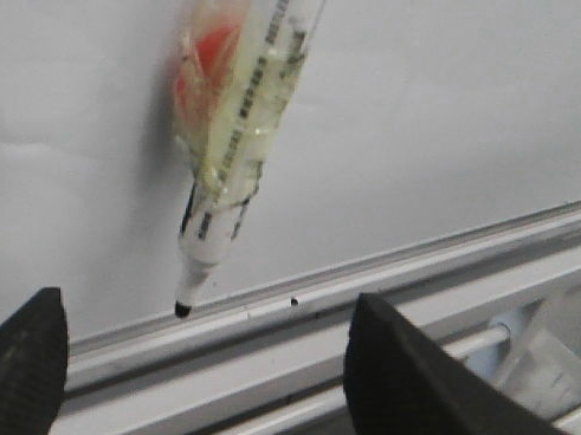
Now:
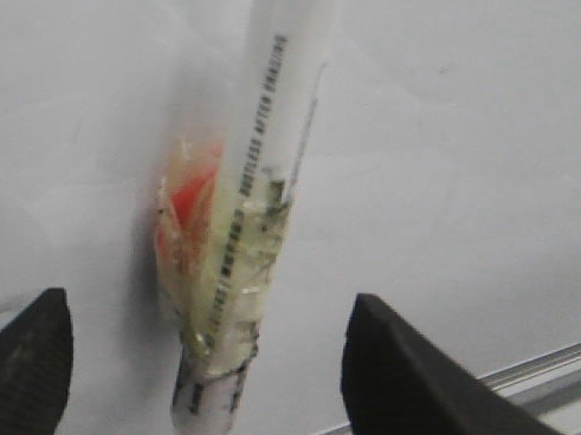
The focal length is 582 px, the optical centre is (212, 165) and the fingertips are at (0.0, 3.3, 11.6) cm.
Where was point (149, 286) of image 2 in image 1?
[163, 132]
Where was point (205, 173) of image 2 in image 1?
[231, 23]
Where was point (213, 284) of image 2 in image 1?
[230, 125]
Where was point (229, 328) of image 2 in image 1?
[241, 164]
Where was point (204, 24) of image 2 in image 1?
out of view
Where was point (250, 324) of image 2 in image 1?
[258, 163]
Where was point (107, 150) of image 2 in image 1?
out of view
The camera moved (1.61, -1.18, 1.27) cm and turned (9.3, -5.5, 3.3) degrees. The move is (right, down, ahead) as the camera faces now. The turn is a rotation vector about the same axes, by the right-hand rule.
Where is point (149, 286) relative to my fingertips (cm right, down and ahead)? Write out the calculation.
Same point in image 1: (163, 132)
Lens distortion: small
Without the rotation = (163, 132) rotated by (-9.3, 5.5, -3.3) degrees = (220, 228)
Shift in x = 220 - 149 = 71 px
Pixels from centre = 220 - 212 = 8 px
Depth = (focal length * move right - pixels from centre * move ahead) / shift = (582 * 1.61 - 8 * 1.27) / 71 = (937.02 - 10.16) / 71 = 926.86 / 71 = 13.1 cm
Right of the camera = (x - centre x) * depth / focal length = (149 - 212) * 13.1 / 582 = -1.4 cm
Down from the camera = (y - centre y) * depth / focal length = (286 - 165) * 13.1 / 582 = 2.7 cm
Offset = (right, down, depth) - fingertips = (-1.4, 2.7, 13.1) - (0.0, 3.3, 11.6) = (-1.4, -0.6, 1.5) cm
Is that point where the fingertips would close? no
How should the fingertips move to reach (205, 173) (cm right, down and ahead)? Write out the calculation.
Same point in image 1: (231, 23)
Lens distortion: small
Without the rotation = (231, 23) rotated by (-9.3, 5.5, -3.3) degrees = (281, 117)
Shift in x = 281 - 205 = 76 px
Pixels from centre = 281 - 212 = 69 px
Depth = (focal length * move right - pixels from centre * move ahead) / shift = (582 * 1.61 - 69 * 1.27) / 76 = (937.02 - 87.63) / 76 = 849.39 / 76 = 11.2 cm
Right of the camera = (x - centre x) * depth / focal length = (205 - 212) * 11.2 / 582 = -0.1 cm
Down from the camera = (y - centre y) * depth / focal length = (173 - 165) * 11.2 / 582 = 0.2 cm
Offset = (right, down, depth) - fingertips = (-0.1, 0.2, 11.2) - (0.0, 3.3, 11.6) = (-0.1, -3.1, -0.4) cm
Is that point where the fingertips would close? no
